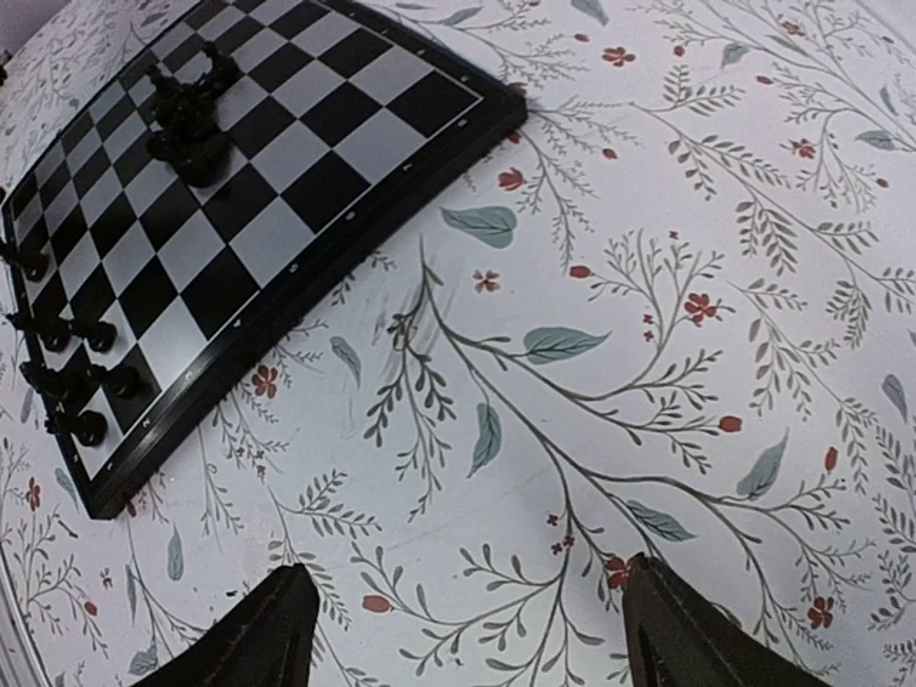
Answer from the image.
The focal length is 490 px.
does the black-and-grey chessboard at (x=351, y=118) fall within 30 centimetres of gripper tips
Yes
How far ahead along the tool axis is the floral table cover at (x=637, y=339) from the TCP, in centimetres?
Around 10.0 centimetres
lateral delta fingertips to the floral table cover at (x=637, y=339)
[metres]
Right by 0.067 metres
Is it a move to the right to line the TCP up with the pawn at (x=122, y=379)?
No
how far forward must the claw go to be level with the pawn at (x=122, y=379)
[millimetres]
Around 97 millimetres
